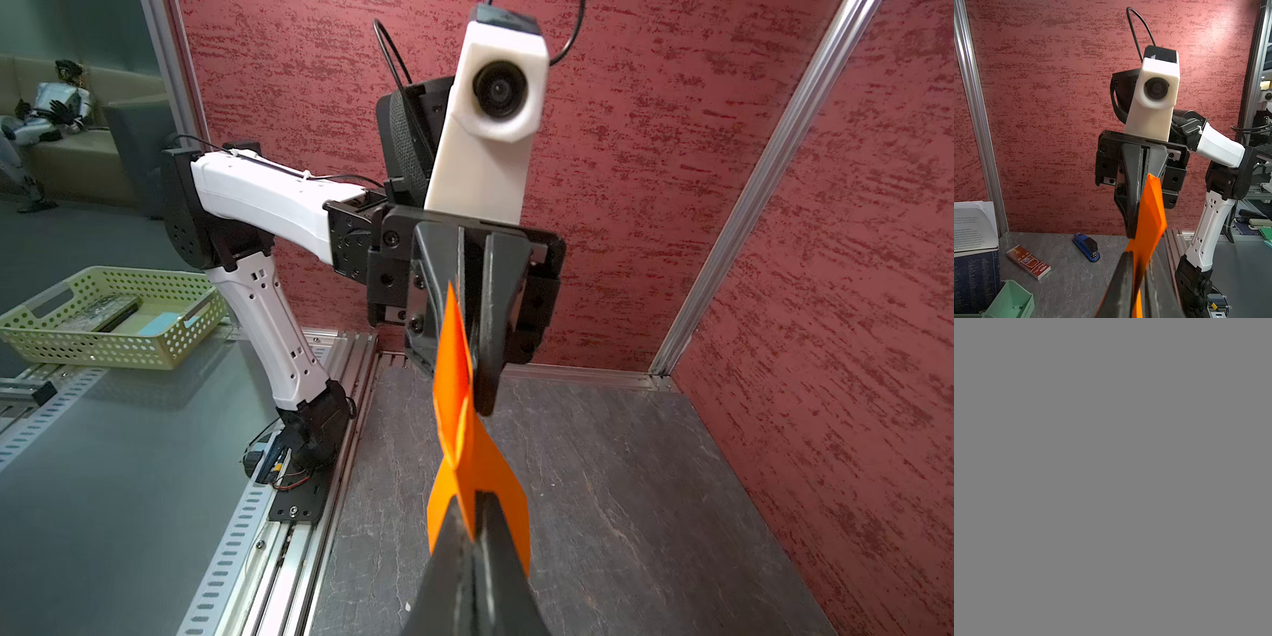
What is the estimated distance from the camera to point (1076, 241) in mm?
765

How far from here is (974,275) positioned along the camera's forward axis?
51.0 centimetres

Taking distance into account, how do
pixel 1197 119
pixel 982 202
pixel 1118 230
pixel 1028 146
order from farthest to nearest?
pixel 1118 230, pixel 1028 146, pixel 982 202, pixel 1197 119

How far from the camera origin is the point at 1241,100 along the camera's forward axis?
0.631 metres

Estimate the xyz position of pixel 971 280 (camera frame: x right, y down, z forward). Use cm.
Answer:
(-34.8, 28.5, 51.0)

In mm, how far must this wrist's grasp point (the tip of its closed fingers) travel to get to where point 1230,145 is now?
363

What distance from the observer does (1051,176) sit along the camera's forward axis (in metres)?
0.812

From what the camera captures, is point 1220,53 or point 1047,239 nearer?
point 1220,53

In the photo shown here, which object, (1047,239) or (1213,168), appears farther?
(1047,239)

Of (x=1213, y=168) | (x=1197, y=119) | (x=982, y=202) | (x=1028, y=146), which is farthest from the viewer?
(x=1028, y=146)

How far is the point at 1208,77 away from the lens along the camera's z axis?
62.6 centimetres

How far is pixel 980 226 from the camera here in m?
0.516

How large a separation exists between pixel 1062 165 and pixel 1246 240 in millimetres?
865

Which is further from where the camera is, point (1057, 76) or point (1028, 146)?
point (1028, 146)

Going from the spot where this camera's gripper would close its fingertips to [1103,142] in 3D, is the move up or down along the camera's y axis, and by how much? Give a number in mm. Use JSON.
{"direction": "up", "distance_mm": 66}

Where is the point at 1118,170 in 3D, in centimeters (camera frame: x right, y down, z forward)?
(0.6, 1.1, 18.8)

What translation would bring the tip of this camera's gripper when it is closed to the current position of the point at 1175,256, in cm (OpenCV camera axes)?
(23.2, 30.9, 58.4)

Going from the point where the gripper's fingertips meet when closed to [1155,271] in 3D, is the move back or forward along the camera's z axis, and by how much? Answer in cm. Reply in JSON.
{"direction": "back", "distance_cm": 1.8}

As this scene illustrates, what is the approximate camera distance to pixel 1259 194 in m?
1.041

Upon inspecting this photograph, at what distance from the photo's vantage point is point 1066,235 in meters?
0.837

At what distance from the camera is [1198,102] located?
2.149ft

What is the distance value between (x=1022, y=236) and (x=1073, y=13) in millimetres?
848

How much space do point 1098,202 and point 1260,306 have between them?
0.652m

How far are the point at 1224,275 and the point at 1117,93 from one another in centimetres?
69.8

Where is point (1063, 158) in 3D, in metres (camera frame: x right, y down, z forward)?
(-0.200, -0.002, 0.784)

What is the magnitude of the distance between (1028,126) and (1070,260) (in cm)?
51.3

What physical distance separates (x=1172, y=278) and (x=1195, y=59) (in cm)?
73.5
